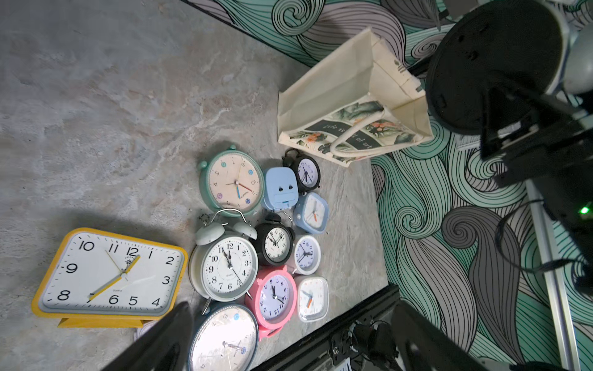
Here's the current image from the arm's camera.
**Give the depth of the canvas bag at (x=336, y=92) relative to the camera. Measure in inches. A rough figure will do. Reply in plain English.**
Roughly 16 inches from the viewpoint.

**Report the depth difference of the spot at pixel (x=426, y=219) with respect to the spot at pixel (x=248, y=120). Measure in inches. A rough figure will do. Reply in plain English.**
The gap is 10 inches.

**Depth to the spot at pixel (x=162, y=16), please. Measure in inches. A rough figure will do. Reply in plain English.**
Maybe 16 inches.

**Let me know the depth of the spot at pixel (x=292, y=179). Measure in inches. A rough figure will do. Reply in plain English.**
Looks like 20 inches.

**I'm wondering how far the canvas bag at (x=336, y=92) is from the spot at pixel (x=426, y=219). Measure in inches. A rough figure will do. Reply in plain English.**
Roughly 23 inches.

